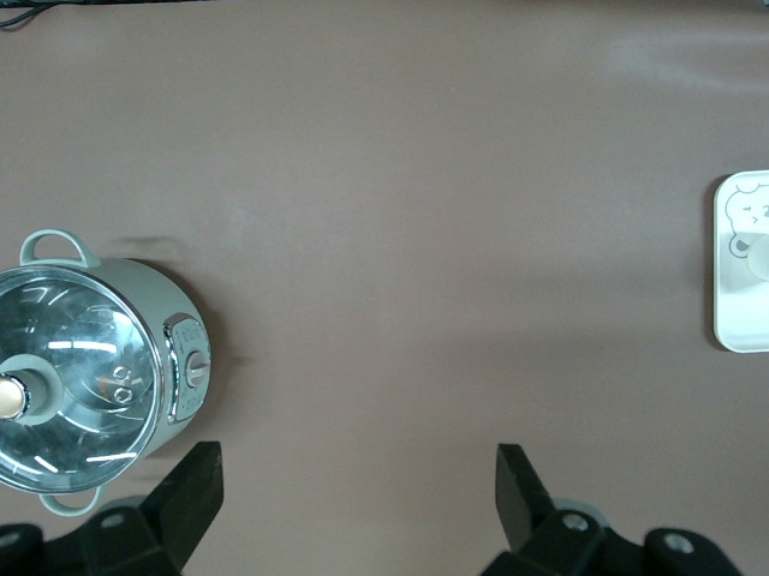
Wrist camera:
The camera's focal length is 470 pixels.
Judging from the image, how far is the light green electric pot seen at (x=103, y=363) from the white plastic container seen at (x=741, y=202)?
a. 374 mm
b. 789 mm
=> b
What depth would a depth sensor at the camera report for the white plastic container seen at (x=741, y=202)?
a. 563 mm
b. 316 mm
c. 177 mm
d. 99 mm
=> a
